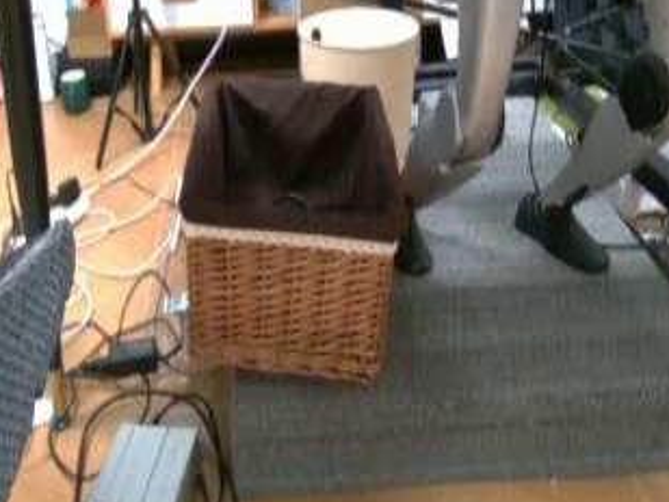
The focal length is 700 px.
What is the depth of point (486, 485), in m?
1.064
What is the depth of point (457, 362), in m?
1.094
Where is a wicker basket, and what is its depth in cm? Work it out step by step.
Location: (286, 301)
Edges: (191, 294), (387, 313)
Apparent size = √((387 − 191)² + (313 − 294)²) = 197 px
Physical size ≈ 28.6 cm
Distance = focal length × physical size ÷ apparent size = 700 × 28.6 ÷ 197 = 101.6 cm
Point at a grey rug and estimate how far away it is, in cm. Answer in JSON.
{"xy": [531, 366], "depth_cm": 107.7}
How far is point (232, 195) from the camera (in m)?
1.340
